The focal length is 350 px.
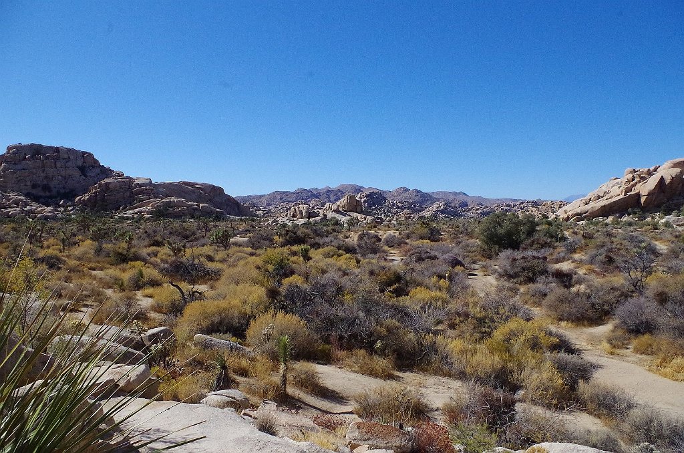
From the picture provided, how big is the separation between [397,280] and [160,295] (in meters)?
7.99

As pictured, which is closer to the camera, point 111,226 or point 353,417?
point 353,417

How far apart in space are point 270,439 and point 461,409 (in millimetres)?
3044

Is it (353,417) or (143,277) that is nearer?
(353,417)

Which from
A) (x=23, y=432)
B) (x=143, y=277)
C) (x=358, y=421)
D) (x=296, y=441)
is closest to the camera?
(x=23, y=432)

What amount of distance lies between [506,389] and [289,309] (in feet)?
17.7

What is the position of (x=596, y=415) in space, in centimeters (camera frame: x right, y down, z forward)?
(403, 300, 559)

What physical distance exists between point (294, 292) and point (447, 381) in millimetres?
4917

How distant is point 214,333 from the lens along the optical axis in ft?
27.8

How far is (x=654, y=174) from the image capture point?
46719 millimetres

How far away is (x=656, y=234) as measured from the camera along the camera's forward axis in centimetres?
2316

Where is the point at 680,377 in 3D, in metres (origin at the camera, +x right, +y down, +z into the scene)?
(6.39, 2.84, 6.65)

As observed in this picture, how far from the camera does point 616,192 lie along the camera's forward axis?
46500 mm

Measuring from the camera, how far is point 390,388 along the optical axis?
19.5 ft

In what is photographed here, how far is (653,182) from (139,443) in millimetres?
57850

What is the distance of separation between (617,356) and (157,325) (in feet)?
35.5

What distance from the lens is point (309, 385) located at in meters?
6.27

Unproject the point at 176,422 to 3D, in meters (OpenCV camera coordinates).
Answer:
(-1.81, 2.14, 3.85)

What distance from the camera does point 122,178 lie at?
79.2m

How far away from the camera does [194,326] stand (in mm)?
8391

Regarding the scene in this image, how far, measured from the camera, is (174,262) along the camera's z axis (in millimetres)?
14938

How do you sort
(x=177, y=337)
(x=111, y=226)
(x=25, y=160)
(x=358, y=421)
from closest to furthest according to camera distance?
(x=358, y=421)
(x=177, y=337)
(x=111, y=226)
(x=25, y=160)

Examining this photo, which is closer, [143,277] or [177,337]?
[177,337]
